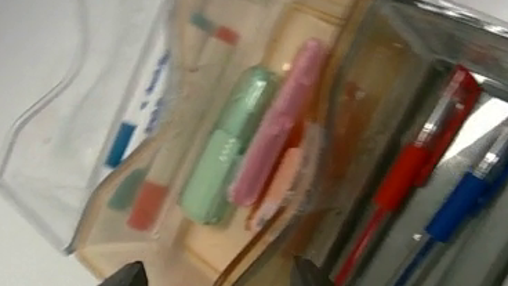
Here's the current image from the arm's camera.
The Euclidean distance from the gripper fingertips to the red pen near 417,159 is 5 in.
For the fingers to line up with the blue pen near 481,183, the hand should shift 4 in to the right.
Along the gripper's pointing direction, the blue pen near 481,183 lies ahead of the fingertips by 2 in.
